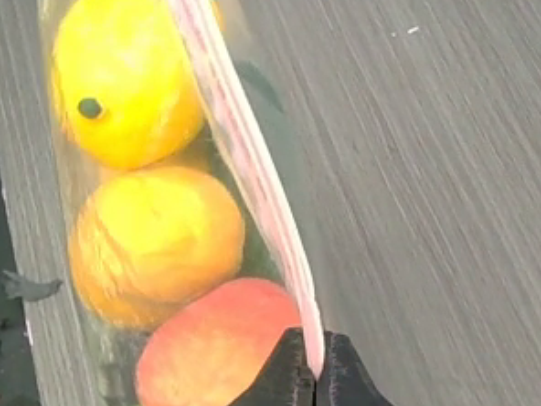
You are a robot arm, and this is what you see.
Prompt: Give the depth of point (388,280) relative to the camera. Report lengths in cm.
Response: Maybe 47.7 centimetres.

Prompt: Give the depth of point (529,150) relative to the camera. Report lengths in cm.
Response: Maybe 53.5 centimetres.

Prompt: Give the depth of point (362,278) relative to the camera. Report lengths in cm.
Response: Maybe 47.7 centimetres.

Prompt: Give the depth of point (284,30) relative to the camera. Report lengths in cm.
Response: Maybe 58.3 centimetres.

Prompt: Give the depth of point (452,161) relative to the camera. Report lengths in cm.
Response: Maybe 52.7 centimetres.

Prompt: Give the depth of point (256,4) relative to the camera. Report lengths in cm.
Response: Maybe 59.6 centimetres.

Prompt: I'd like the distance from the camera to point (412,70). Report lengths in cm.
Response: Around 56.8 centimetres.

